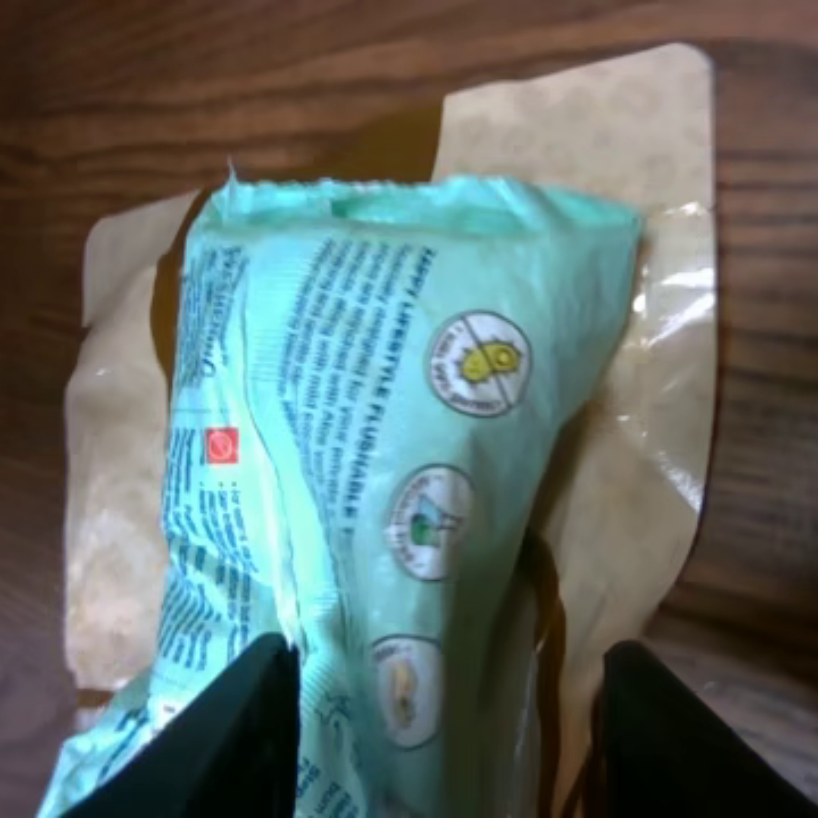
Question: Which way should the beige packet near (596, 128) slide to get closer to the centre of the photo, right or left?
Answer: left

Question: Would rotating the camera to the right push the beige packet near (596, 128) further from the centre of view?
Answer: no

